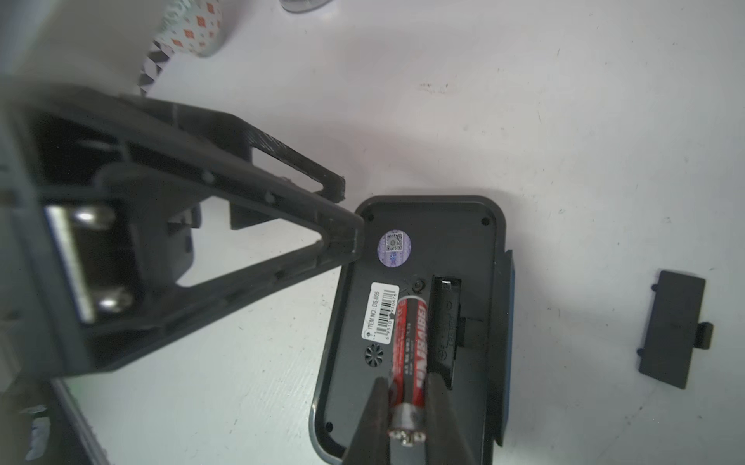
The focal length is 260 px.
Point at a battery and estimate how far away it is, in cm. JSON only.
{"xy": [409, 333], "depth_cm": 9.8}
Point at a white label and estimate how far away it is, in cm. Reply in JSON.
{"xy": [384, 293], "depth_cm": 15.8}
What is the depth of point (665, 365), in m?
0.13
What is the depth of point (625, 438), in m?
0.13
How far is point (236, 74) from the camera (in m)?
0.36
